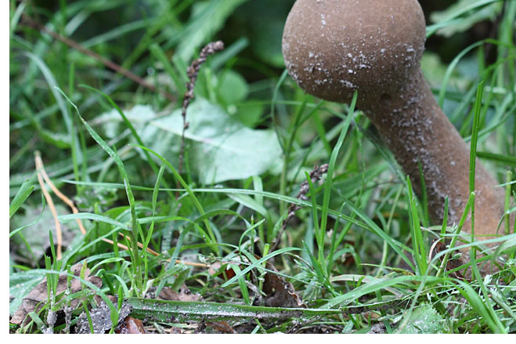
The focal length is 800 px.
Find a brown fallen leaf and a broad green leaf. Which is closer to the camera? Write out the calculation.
Brown fallen leaf: pixel (43, 295), depth ≈ 33.3 cm
Broad green leaf: pixel (203, 141), depth ≈ 42.6 cm
Depths: 33.3 < 42.6
Closer: brown fallen leaf
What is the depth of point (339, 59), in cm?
32.6
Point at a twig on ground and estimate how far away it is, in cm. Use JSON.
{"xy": [95, 56], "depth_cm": 51.6}
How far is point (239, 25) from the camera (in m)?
0.641
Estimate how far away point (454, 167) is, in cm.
36.7
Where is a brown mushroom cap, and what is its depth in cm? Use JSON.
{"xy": [353, 35], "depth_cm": 32.4}
